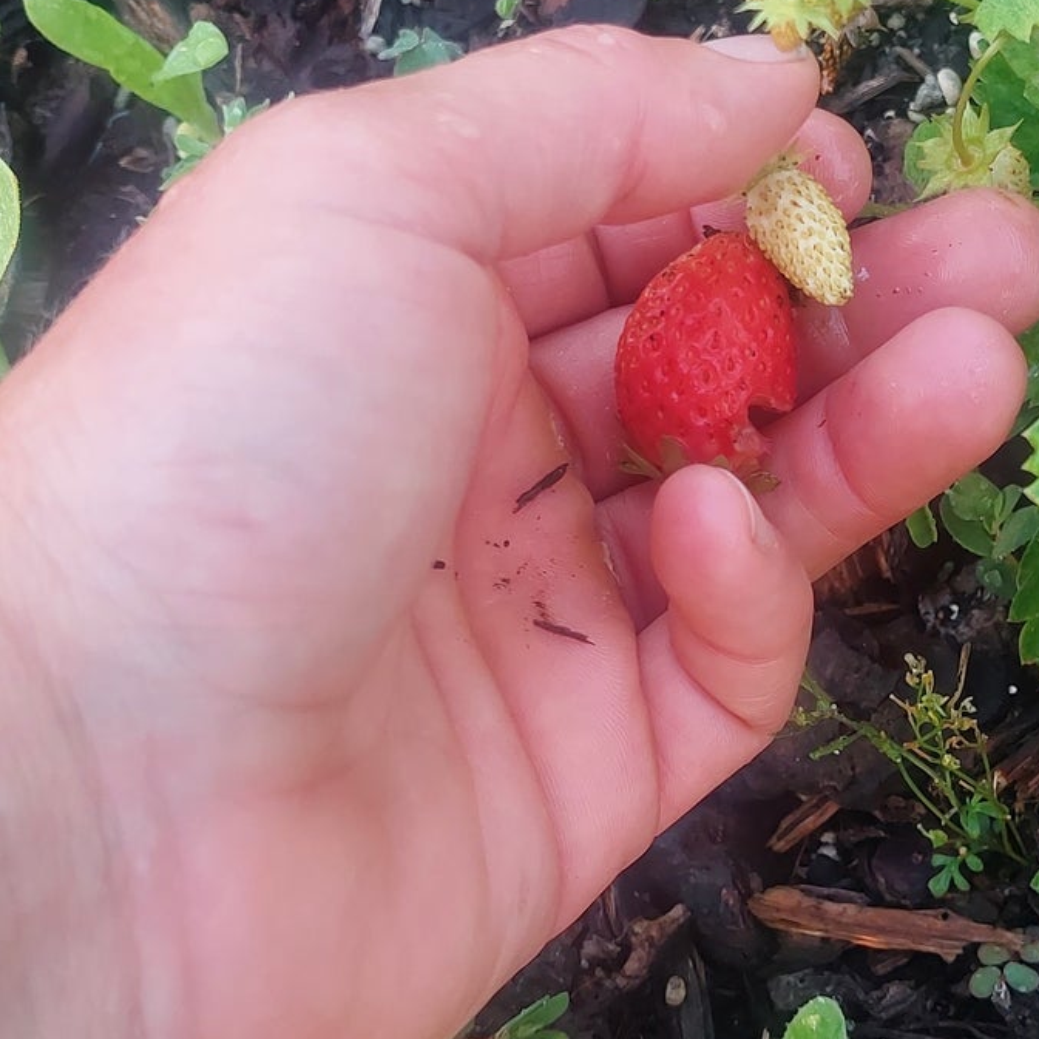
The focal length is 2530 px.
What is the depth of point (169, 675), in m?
0.281
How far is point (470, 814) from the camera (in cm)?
32.4
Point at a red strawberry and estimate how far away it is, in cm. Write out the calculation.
Position in the image: (706, 358)
Endpoints: (676, 465), (738, 230)
Size in the image = √((738 − 676)² + (465 − 230)²) = 243 px
Physical size ≈ 3.1 cm
Depth = focal length × physical size ÷ size in the image = 2530 × 3.1 ÷ 243 = 32.3 cm
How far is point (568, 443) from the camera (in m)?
0.357
